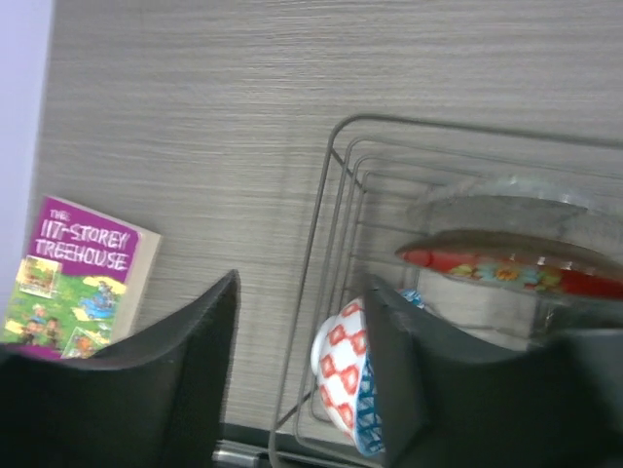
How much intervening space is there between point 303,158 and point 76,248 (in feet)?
0.81

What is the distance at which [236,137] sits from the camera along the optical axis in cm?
38.6

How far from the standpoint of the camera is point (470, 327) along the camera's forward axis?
338 millimetres

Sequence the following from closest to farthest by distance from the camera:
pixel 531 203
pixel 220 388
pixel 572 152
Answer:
1. pixel 220 388
2. pixel 531 203
3. pixel 572 152

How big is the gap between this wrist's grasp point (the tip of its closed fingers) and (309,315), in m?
0.22

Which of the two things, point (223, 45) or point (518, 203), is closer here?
point (518, 203)

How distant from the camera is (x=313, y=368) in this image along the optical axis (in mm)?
280

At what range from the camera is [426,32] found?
35.8 cm

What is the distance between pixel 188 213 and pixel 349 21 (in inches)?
9.77

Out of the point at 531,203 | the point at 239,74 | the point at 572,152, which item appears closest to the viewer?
the point at 531,203

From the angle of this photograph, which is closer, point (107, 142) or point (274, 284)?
point (274, 284)

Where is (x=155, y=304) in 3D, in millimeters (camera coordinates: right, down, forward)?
(-162, 71, 392)

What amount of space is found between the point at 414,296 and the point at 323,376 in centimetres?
9.2

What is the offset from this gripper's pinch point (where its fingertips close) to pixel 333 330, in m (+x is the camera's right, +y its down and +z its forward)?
(0.017, 0.045, 0.108)

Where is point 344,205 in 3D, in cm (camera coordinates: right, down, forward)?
(3.0, -2.9, 36.5)

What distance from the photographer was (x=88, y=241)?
1.246 feet

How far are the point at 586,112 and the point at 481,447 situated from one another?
37.2cm

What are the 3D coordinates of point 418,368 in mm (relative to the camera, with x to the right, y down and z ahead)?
(23, 28, 82)

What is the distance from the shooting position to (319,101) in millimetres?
373

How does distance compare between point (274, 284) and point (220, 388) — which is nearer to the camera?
point (220, 388)

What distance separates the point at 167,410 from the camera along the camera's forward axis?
0.07 meters

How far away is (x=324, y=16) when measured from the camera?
0.38m

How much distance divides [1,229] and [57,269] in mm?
96

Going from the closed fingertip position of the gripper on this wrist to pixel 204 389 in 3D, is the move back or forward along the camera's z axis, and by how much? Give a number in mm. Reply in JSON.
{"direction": "back", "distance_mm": 50}

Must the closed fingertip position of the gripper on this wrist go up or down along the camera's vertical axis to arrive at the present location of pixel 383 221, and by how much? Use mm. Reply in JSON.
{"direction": "up", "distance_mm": 32}

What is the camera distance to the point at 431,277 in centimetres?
34.7

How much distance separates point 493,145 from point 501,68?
71 mm
